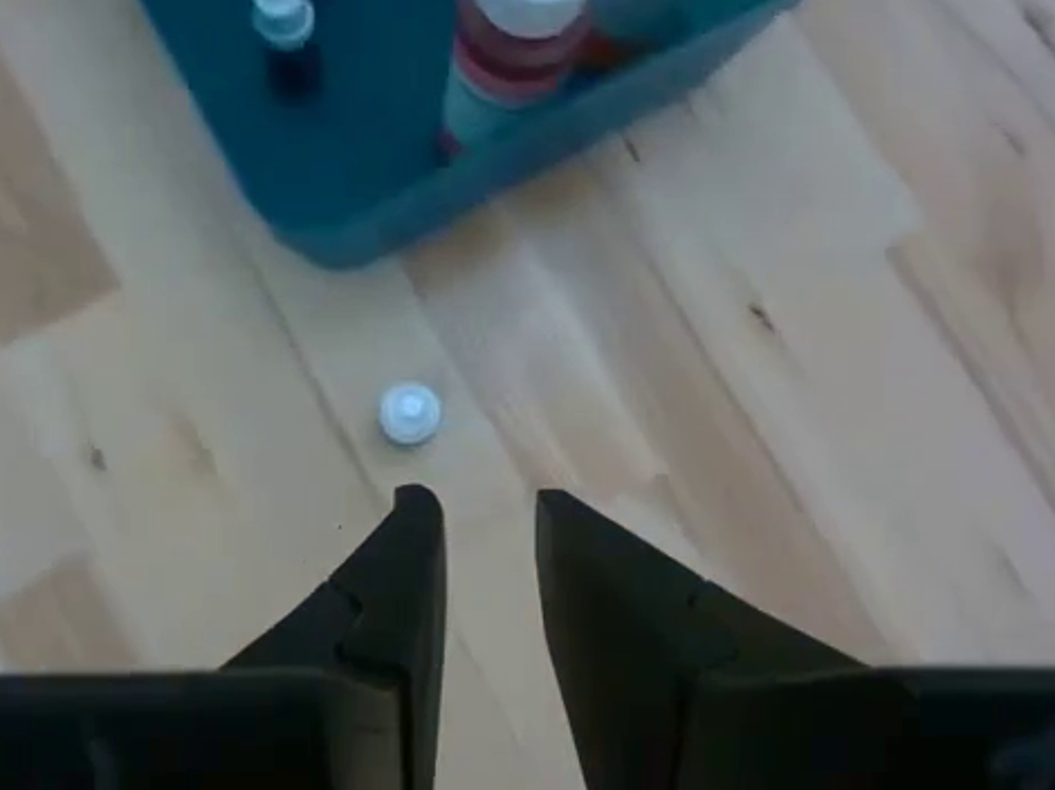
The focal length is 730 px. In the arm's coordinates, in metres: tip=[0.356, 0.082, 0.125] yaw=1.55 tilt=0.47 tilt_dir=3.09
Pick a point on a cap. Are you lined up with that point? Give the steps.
Cap: pixel (409, 411)
Spot straight below the gripper: (444, 493)
Gap right in the image ≈ -0.011 m
Gap up in the image ≈ 0.024 m
Image right, in the arm's axes = (cos(yaw), sin(yaw)) = (cos(1.55), sin(1.55)) = (0.021, 1.000)
Image up, in the arm's axes = (-sin(yaw), cos(yaw)) = (-1.000, 0.021)
Move = gap right * image right + gap up * image up = -0.011 * (0.021, 1.000) + 0.024 * (-1.000, 0.021) = (-0.024, -0.010) m
Target = tip + move = (0.356, 0.082) + (-0.024, -0.010) = (0.332, 0.072) m
Length of the move = sqrt((-0.024)^2 + (-0.010)^2) = 0.026 m
Lined up (within 0.02 m)? 0.026 >= 0.02, so no
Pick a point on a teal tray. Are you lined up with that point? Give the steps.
Teal tray: pixel (351, 185)
Spot straight below the gripper: (444, 493)
Gap right in the image ≈ -0.032 m
Gap up in the image ≈ 0.107 m
Image right, in the arm's axes = (cos(yaw), sin(yaw)) = (cos(1.55), sin(1.55)) = (0.021, 1.000)
Image up, in the arm's axes = (-sin(yaw), cos(yaw)) = (-1.000, 0.021)
Move = gap right * image right + gap up * image up = -0.032 * (0.021, 1.000) + 0.107 * (-1.000, 0.021) = (-0.108, -0.030) m
Target = tip + move = (0.356, 0.082) + (-0.108, -0.030) = (0.248, 0.052) m
Length of the move = sqrt((-0.108)^2 + (-0.030)^2) = 0.112 m
Lined up (within 0.02 m)? 0.112 >= 0.02, so no
